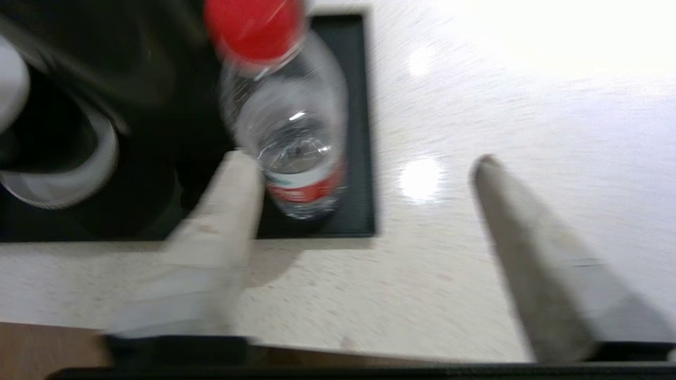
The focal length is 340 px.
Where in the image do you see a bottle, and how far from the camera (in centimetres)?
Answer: <296, 152>, 18.5cm
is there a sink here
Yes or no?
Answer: No
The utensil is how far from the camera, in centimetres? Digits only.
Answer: Not in this picture
